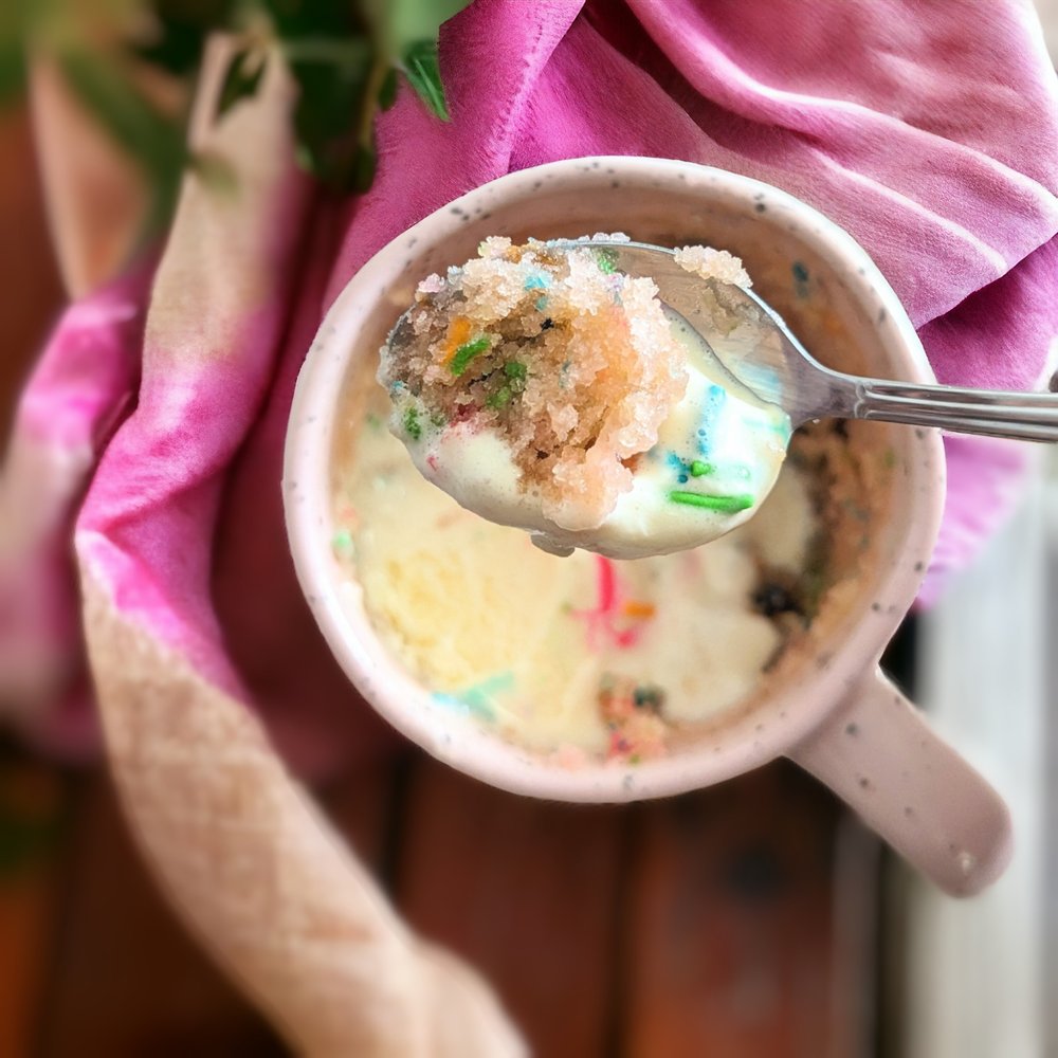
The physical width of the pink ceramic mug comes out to 8.5 cm.
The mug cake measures 7.4 cm across.
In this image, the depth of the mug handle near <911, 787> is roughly 19.9 cm.
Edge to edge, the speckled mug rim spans 8.5 cm.
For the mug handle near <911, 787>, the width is 1.5 cm.
